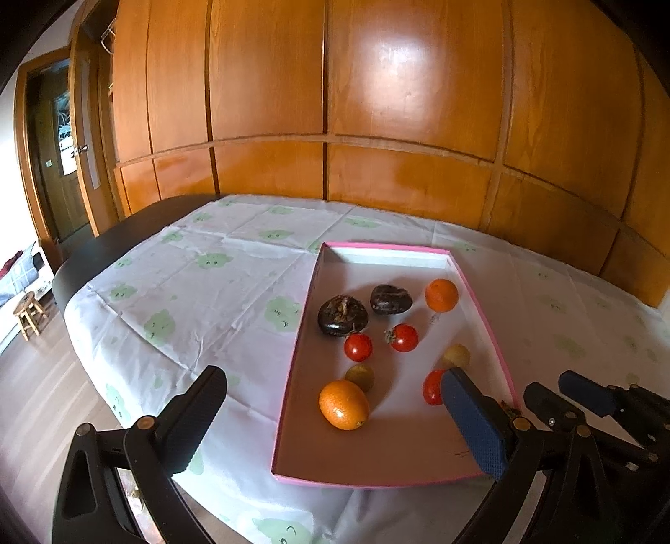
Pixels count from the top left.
Out of the round orange at x=441, y=295 and the point at x=483, y=271, which one is the farther away?
Answer:
I think the point at x=483, y=271.
how far is the round orange at x=441, y=295 from the pale round fruit at x=457, y=356 in real life
Round it.
Answer:
About 8 cm.
How far is the tablecloth at x=201, y=285 from where the picture was taken? Round it.
Answer:
It's about 33 cm away.
depth check: the point at x=540, y=388 beyond the small greenish fruit at x=361, y=375? Answer yes or no.
Answer:
No.
I wonder if the wooden panelled wardrobe at x=377, y=105 is further away from the camera than the shallow pink-rimmed box at x=293, y=368. Answer yes or no.
Answer:
Yes.
Looking at this photo, is the oval orange at x=344, y=404 farther from the camera than the pale round fruit at x=457, y=356? Answer yes or no.
Answer:
No.
Can you tell me whether the point at x=503, y=336 or the point at x=266, y=132 is closer to the camera?
Answer:
It looks like the point at x=503, y=336 is nearer.
What is the depth value of the point at x=272, y=145? Round it.
Answer:
It's about 56 cm away.
